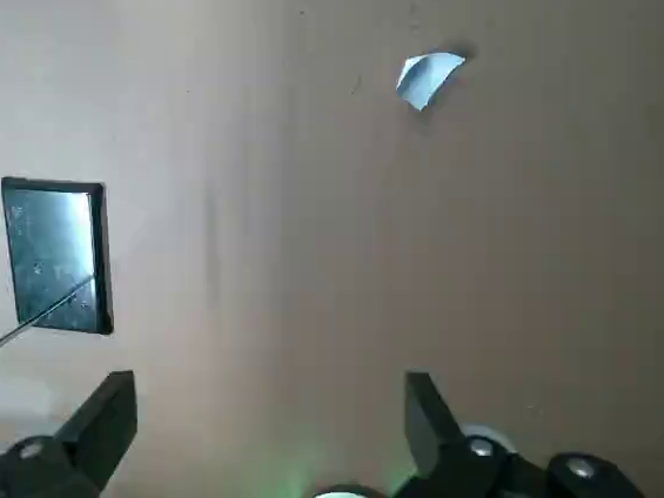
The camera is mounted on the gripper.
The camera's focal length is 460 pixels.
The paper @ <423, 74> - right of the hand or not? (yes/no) Yes.
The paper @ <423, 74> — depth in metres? It's roughly 0.492m from the lens.
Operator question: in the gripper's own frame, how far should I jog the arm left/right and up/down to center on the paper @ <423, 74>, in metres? Shift 0.142m to the right and 0.170m up.
